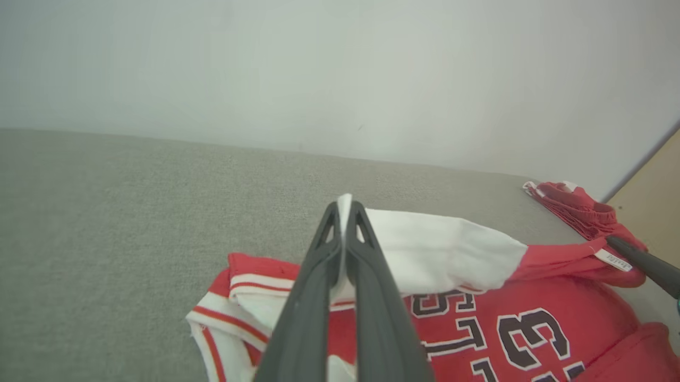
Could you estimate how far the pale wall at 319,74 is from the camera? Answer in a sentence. From the viewpoint of this photo, the pale wall at 319,74 is 47.4 centimetres away.
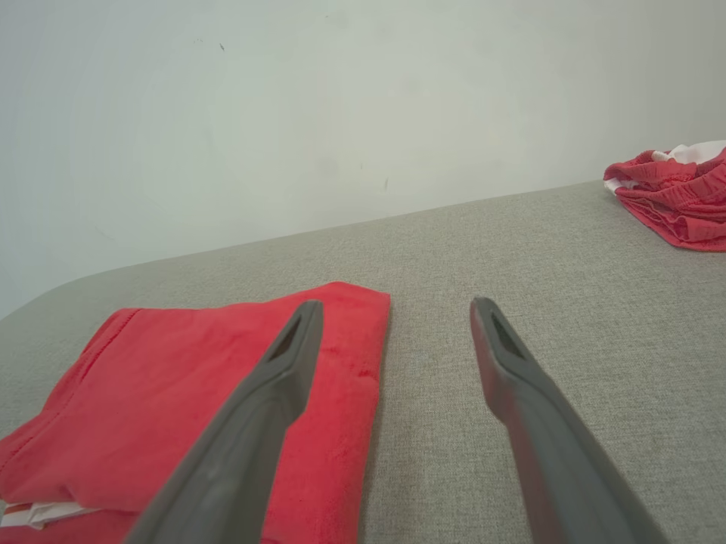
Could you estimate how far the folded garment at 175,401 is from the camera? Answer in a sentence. From the viewpoint of this photo, the folded garment at 175,401 is 20.6 centimetres away.
